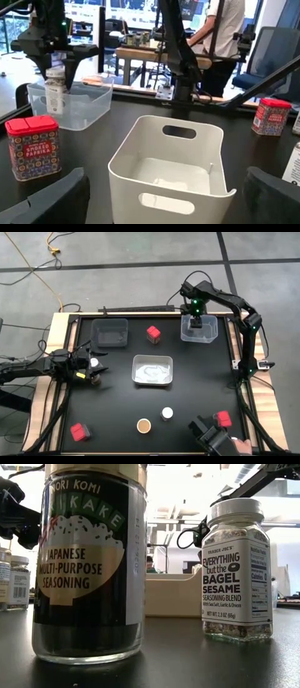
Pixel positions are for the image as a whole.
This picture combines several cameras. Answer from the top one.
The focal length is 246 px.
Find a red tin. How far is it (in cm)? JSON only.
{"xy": [33, 147], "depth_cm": 37.3}
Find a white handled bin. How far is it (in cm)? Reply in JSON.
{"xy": [171, 179], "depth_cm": 43.0}
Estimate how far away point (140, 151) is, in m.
0.47
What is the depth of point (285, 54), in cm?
218.3
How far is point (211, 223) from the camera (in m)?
0.28
